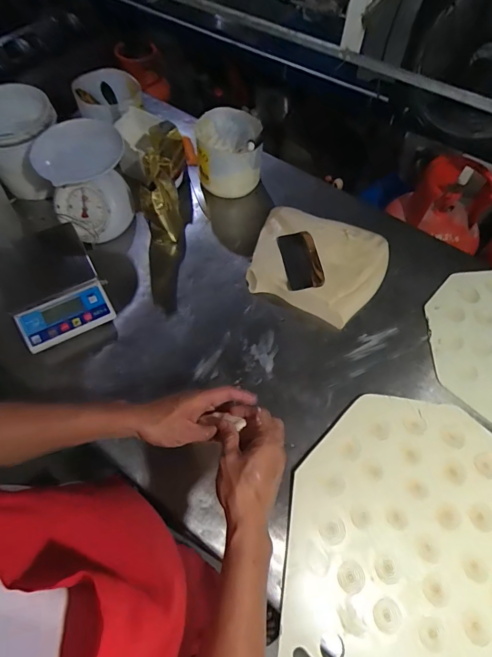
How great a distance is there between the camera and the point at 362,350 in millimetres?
803

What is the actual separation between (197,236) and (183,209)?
3.01 inches

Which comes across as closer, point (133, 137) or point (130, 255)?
point (130, 255)

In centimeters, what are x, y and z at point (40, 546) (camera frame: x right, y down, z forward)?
(-16.5, 17.5, 30.6)

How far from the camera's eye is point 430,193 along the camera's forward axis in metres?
1.049

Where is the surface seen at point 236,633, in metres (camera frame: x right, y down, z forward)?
(-0.009, 0.286, 0.356)

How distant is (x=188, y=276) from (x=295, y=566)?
24.78 inches

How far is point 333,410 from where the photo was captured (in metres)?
0.732

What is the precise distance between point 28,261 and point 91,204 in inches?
7.69

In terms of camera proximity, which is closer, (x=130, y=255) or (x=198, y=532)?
(x=198, y=532)

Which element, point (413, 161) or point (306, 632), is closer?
point (306, 632)

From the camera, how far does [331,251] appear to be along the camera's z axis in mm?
849

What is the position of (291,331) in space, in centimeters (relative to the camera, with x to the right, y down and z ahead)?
(9.8, 0.7, 82.7)

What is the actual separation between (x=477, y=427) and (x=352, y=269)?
39.4cm

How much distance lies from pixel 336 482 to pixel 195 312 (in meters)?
0.451

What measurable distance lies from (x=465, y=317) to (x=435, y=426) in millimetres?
268

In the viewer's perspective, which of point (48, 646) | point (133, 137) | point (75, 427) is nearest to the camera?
point (48, 646)

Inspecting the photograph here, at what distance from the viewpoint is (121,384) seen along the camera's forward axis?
78.3cm

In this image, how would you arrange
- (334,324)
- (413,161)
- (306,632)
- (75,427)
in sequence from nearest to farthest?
(75,427)
(306,632)
(334,324)
(413,161)

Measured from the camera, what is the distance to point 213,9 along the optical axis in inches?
28.48

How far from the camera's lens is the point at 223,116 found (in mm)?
953

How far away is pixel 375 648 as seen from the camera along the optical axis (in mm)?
562

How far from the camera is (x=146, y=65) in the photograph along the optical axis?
80.61 inches
